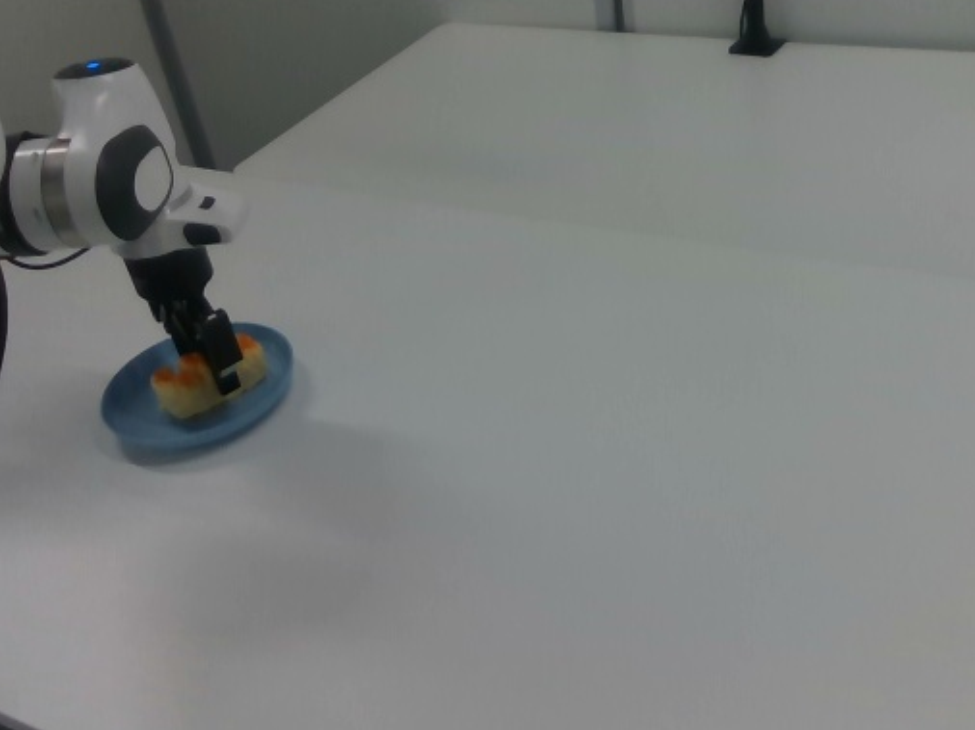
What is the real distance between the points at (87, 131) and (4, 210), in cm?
9.3
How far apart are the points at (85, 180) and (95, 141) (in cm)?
3.8
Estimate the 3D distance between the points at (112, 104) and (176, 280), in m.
0.191
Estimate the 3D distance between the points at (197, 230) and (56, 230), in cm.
14.1
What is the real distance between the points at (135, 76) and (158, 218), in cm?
13.2
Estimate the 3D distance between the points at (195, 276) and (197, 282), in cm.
0.7
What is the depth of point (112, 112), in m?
1.008
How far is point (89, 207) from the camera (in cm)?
96.5
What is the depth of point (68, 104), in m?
1.004
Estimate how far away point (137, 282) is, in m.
1.134
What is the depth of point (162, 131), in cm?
107.0
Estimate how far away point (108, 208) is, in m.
0.971
